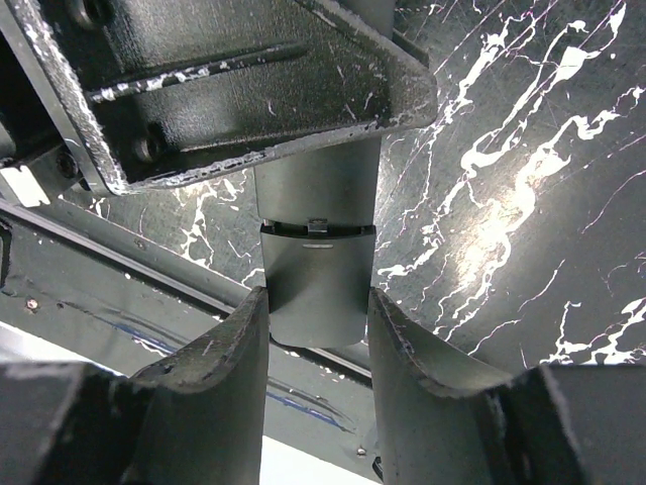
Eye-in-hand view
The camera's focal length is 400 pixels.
true distance the battery cover at (318,278) to the point at (86,102)	85 millimeters.
the battery cover at (318,278) z-depth	139 millimeters.
distance camera to the point at (368,181)	125 millimeters.
the point at (208,233) depth	319 millimeters.
depth at the point at (86,102)	82 millimeters.
lens-to-point at (531,252) distance	292 millimeters.
the point at (433,352) range from camera	86 millimeters.
depth order the point at (93,180) vs the point at (529,192) - farther	The point at (529,192).
